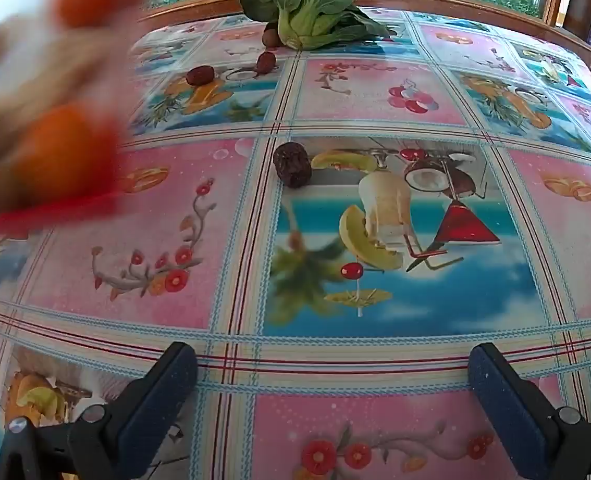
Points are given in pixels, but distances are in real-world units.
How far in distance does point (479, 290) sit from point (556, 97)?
1.023ft

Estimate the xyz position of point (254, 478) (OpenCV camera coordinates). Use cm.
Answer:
(-1.6, 7.8, 8.4)

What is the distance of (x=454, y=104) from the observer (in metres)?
0.216

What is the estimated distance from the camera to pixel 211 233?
0.498 feet

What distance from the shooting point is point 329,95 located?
23.0 cm

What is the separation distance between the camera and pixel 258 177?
0.570 ft

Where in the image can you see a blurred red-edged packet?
(12, 121)

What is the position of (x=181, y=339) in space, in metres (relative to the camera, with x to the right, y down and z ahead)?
(-0.047, 0.039, 0.119)

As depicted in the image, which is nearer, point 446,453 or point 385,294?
point 446,453

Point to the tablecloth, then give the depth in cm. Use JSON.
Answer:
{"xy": [387, 433], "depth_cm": 9.0}

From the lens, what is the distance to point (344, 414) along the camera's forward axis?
0.316 ft

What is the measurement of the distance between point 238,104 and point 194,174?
0.084 m

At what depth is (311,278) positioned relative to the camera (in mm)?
132

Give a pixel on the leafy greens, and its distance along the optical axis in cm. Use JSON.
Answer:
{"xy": [314, 9], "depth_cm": 26.9}

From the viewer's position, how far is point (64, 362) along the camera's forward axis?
0.371ft

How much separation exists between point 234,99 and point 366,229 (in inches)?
6.46

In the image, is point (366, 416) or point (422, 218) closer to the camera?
point (366, 416)

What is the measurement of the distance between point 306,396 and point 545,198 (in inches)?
6.88

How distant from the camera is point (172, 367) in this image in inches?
3.64

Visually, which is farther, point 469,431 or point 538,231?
point 538,231
